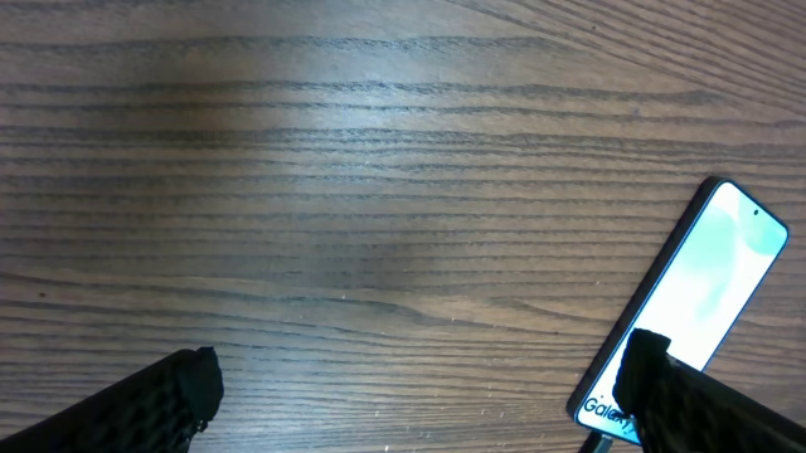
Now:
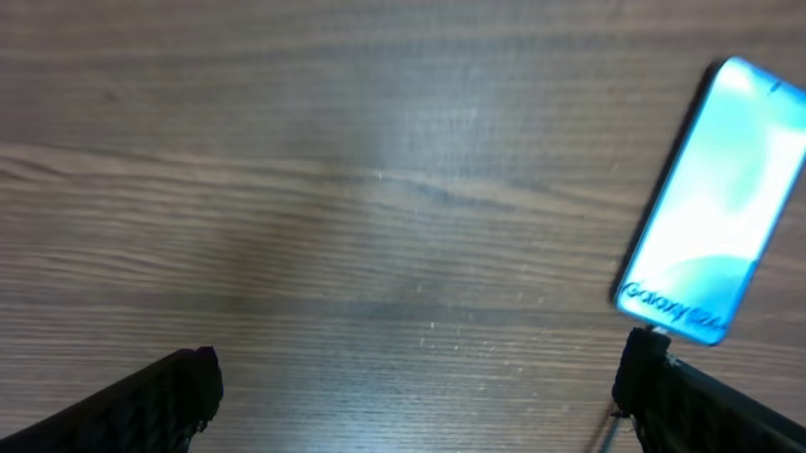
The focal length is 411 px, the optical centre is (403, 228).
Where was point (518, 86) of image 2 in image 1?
[516, 194]
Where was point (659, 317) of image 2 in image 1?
[608, 427]
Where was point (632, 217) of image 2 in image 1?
[603, 331]
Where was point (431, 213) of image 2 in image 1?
[399, 334]
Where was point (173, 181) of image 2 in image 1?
[48, 303]
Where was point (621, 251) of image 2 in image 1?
[586, 363]
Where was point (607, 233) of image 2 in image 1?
[577, 347]
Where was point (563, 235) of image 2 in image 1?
[534, 352]
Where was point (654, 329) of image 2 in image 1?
[602, 435]
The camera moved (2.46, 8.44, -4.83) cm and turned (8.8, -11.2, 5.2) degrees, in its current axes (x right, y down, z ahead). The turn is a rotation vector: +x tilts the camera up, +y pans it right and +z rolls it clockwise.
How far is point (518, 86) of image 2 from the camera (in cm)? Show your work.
Same point in image 1: (516, 194)
Lens distortion: small
With the camera's turn undone = (516, 194) rotated by (-8.8, 11.2, -5.2) degrees = (607, 242)
Disparity in y = 242 - 86 = 156 px
Pixels from centre = 242 - 228 = 14 px
Depth = (focal length * move down - pixels from centre * move ahead) / disparity = (411 * 8.44 - 14 * (-4.83)) / 156 = (3468.84 - (-67.62)) / 156 = 3536.46 / 156 = 22.7 cm
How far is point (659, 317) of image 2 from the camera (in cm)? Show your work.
Same point in image 1: (608, 427)
Lens distortion: small
With the camera's turn undone = (608, 427) rotated by (-8.8, 11.2, -5.2) degrees = (775, 520)
Disparity in y = 520 - 317 = 203 px
Pixels from centre = 520 - 228 = 292 px
Depth = (focal length * move down - pixels from centre * move ahead) / disparity = (411 * 8.44 - 292 * (-4.83)) / 203 = (3468.84 - (-1410.36)) / 203 = 4879.2 / 203 = 24.0 cm
